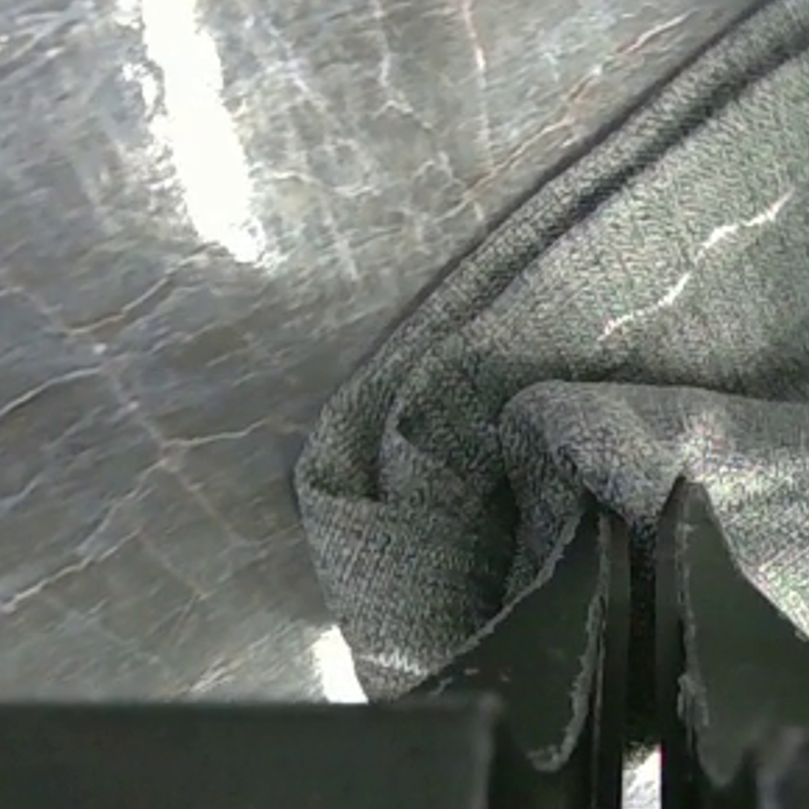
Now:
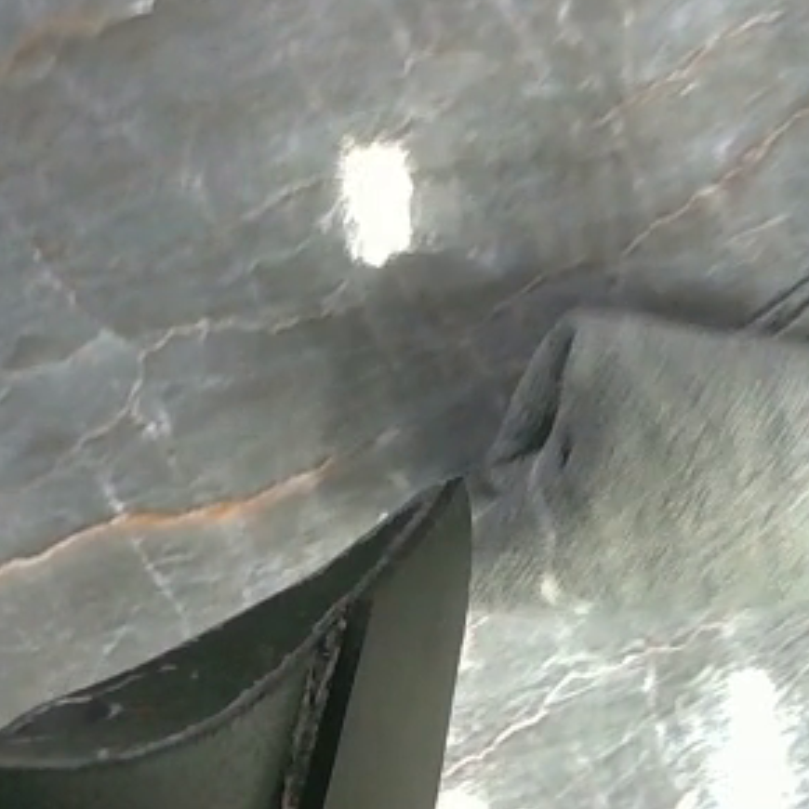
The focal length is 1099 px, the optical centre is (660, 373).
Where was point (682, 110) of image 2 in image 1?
[562, 170]
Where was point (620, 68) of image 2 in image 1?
[474, 132]
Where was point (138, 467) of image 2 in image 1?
out of view
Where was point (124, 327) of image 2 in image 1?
out of view
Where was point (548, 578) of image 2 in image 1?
hidden
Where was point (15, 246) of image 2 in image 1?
out of view
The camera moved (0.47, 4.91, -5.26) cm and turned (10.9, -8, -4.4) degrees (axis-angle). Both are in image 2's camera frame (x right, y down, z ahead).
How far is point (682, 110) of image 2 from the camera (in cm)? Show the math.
Same point in image 1: (562, 170)
Lens distortion: small
Corrected for the turn = (562, 170) rotated by (-10.9, 8, 4.4) degrees = (724, 381)
Shift in y = 381 - 110 = 271 px
Pixels from centre = 381 - 373 = 8 px
Depth = (focal length · move down - pixels from centre · move ahead) / shift = (1099 · 4.91 - 8 · (-5.26)) / 271 = (5396.09 - (-42.08)) / 271 = 5438.17 / 271 = 20.1 cm
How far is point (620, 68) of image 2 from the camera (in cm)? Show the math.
Same point in image 1: (474, 132)
Lens distortion: small
Corrected for the turn = (474, 132) rotated by (-10.9, 8, 4.4) degrees = (642, 339)
Shift in y = 339 - 68 = 271 px
Pixels from centre = 339 - 373 = -34 px
Depth = (focal length · move down - pixels from centre · move ahead) / shift = (1099 · 4.91 - (-34) · (-5.26)) / 271 = (5396.09 - 178.84) / 271 = 5217.25 / 271 = 19.3 cm
